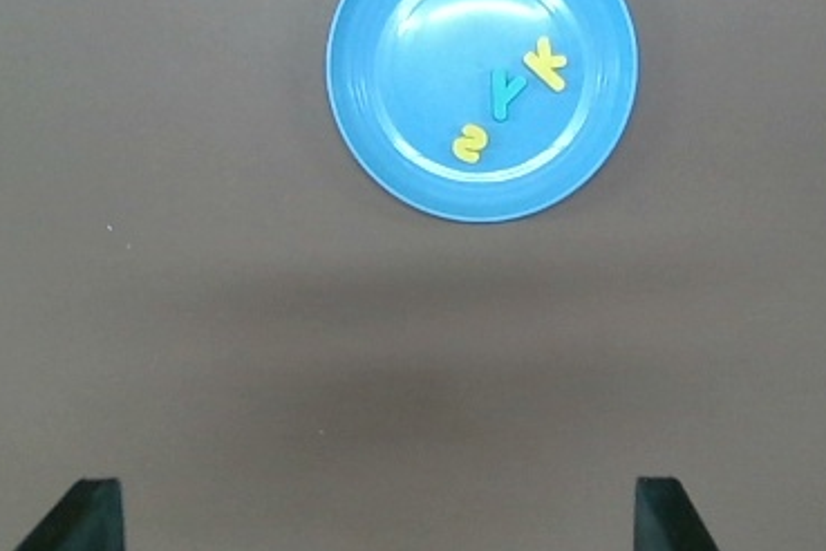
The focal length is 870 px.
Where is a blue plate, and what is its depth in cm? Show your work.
Position in the image: (482, 57)
Edge pixels: (327, 66), (636, 66)
Size in the image = 636 − 327 = 309 px
Actual size ≈ 19.6 cm
Depth = focal length × actual size ÷ size in the image = 870 × 19.6 ÷ 309 = 55.2 cm
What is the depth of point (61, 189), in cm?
58.1
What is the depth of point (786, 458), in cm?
59.8
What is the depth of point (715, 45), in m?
0.570
